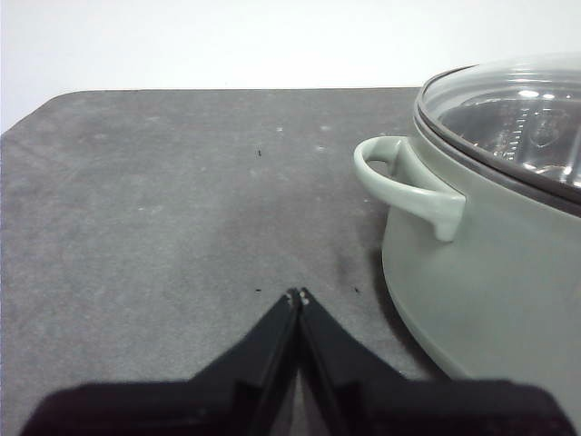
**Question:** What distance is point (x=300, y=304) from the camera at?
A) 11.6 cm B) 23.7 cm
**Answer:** A

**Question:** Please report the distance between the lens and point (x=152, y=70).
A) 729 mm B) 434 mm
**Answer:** A

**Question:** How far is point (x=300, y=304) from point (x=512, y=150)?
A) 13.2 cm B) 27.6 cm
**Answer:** B

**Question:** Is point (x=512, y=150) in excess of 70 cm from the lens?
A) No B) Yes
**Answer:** A

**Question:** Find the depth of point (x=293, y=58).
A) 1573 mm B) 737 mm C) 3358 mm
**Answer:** B

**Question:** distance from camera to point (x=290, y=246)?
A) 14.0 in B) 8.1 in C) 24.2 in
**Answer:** A

